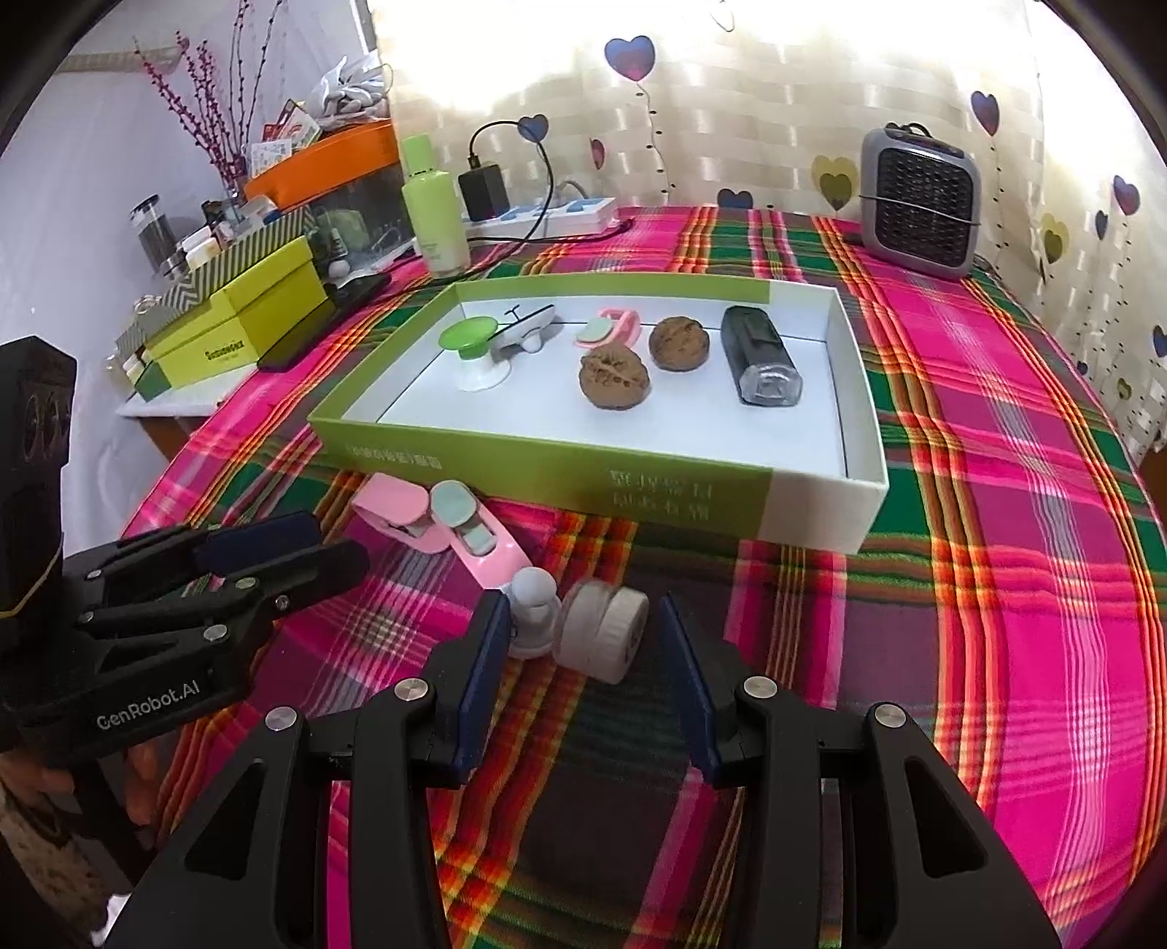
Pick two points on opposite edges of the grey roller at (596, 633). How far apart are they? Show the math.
Actual span: about 2.6 cm
Endpoints: (583, 675), (613, 585)
Apparent span = sqrt((613 - 583)^2 + (675 - 585)^2) = 95 px
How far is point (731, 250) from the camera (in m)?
0.335
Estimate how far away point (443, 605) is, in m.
0.151
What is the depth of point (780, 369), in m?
0.175
